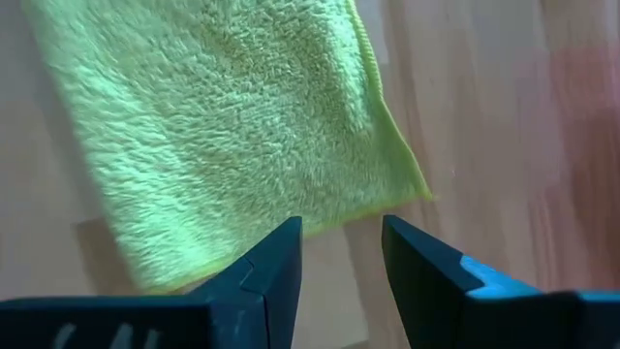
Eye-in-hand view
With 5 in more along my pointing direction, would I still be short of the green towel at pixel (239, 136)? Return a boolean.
False
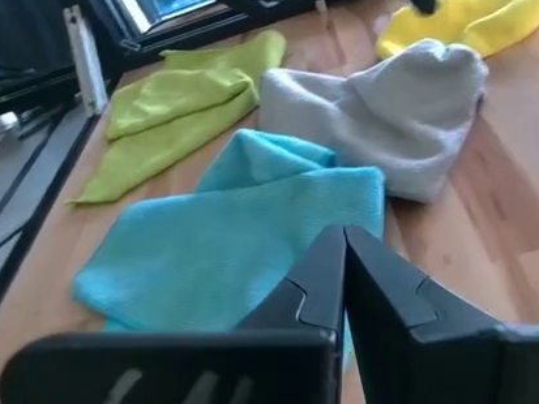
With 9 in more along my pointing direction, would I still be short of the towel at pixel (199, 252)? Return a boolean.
False
